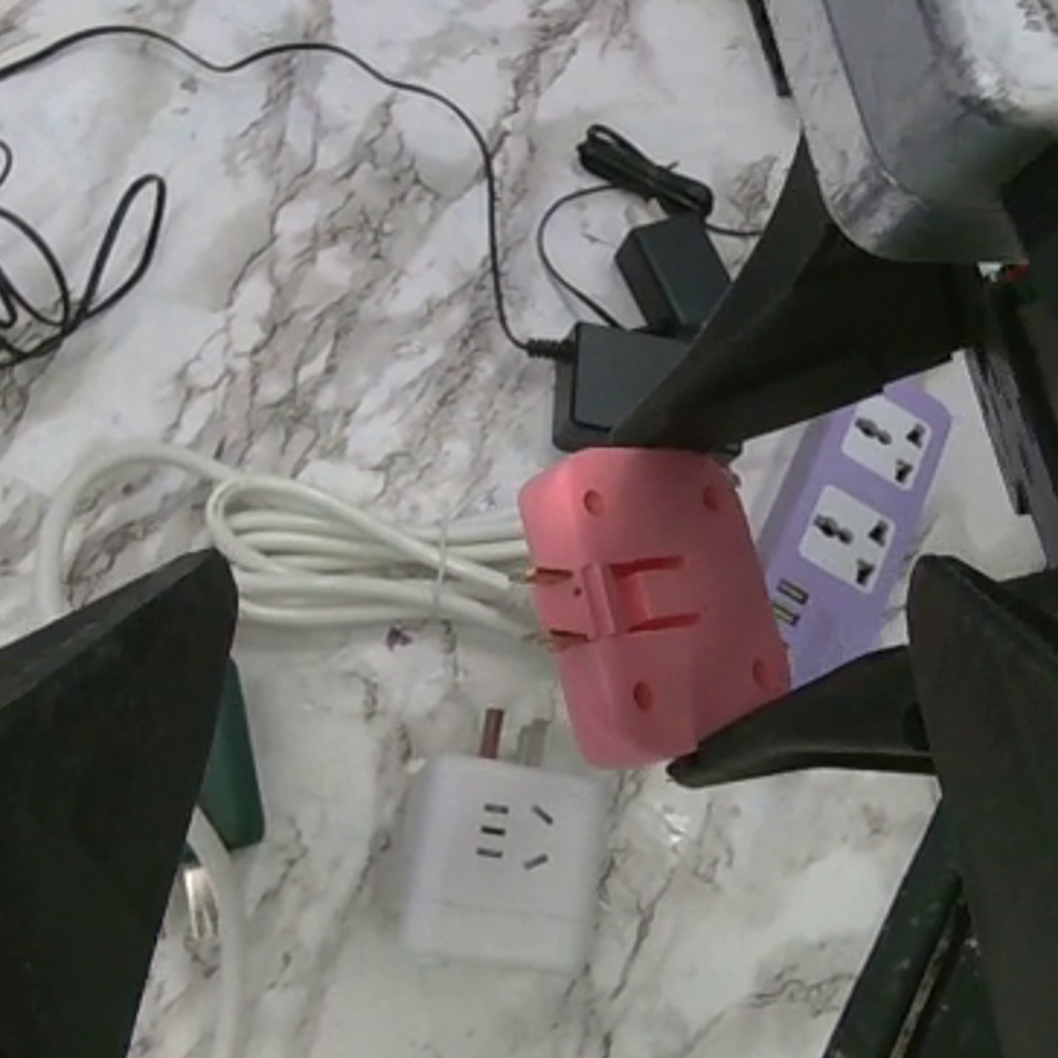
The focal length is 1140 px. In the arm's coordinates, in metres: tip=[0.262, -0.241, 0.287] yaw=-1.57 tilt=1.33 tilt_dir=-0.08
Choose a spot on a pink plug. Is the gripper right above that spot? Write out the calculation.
Pink plug: pixel (652, 608)
Going straight down, the gripper lands at: (366, 824)
Error right in the picture ≈ 0.037 m
Error up in the picture ≈ 0.021 m
Picture right, in the arm's axes = (cos(yaw), sin(yaw)) = (cos(-1.57), sin(-1.57)) = (0.001, -1.000)
Picture up, in the arm's axes = (-sin(yaw), cos(yaw)) = (1.000, 0.001)
Move = error right × picture right + error up × picture up = 0.037 × (0.001, -1.000) + 0.021 × (1.000, 0.001) = (0.021, -0.037) m
Goal = tip + move = (0.262, -0.241) + (0.021, -0.037) = (0.283, -0.278) m
Distance to move = √(0.021² + (-0.037)²) = 0.043 m
Lined up (within 0.02 m)? 0.043 ≥ 0.02, so no
